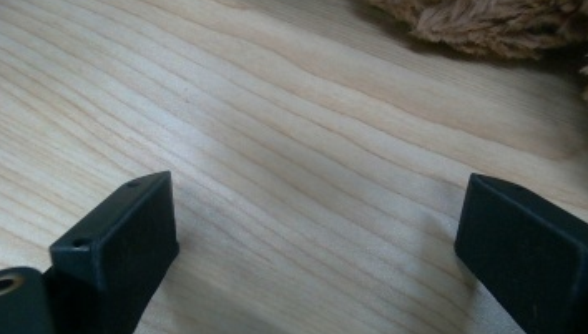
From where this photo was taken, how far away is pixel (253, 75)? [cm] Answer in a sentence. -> The z-distance from the camera to pixel (253, 75) is 13.4 cm.
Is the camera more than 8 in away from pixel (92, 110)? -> No.
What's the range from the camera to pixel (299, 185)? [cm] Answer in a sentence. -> Looking through the camera, pixel (299, 185) is about 11.4 cm away.
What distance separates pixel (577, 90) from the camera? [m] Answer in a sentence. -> The depth of pixel (577, 90) is 0.134 m.
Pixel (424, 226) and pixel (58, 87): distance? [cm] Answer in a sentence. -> Taking depth into account, pixel (424, 226) and pixel (58, 87) are 13.5 cm apart.
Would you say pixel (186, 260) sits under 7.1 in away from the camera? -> Yes.
